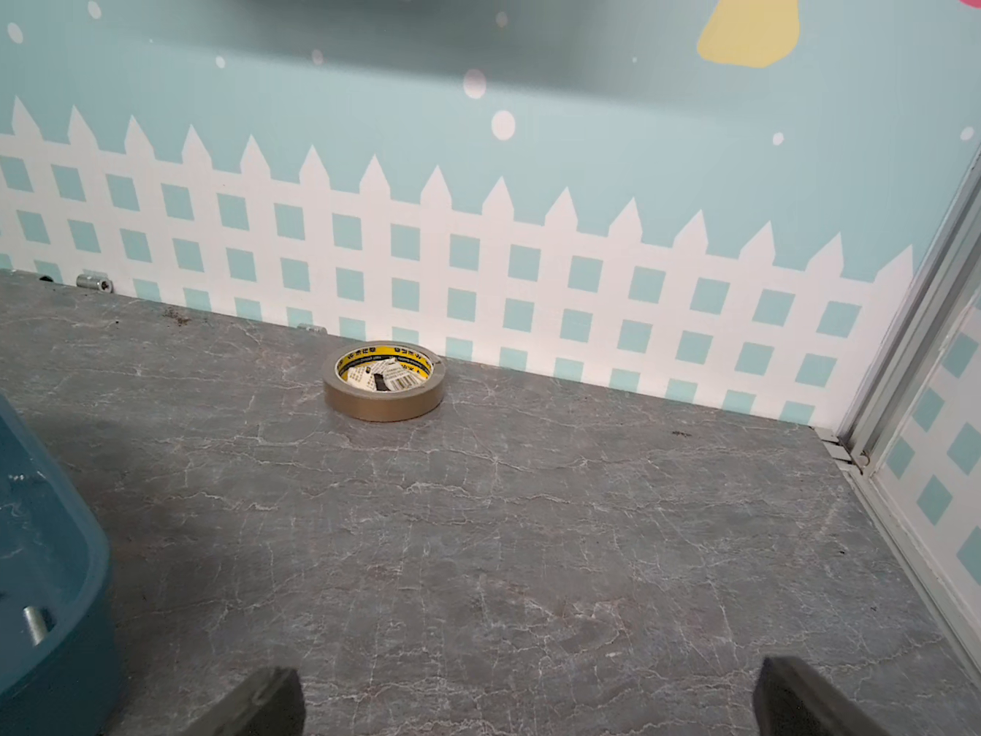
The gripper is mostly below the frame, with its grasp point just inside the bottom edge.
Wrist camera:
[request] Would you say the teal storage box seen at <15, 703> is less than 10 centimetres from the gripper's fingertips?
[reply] no
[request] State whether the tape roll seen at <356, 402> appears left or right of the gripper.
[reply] From what I can see, left.
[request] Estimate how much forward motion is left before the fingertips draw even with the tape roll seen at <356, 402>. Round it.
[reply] Approx. 0.29 metres.
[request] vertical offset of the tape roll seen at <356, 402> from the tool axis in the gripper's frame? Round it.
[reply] The up/down move of the end effector in its own frame that lines it up with the tape roll seen at <356, 402> is 0.07 metres down.
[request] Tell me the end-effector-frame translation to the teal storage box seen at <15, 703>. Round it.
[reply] The gripper should go 0.15 metres left, 0.05 metres down and 0.03 metres forward.
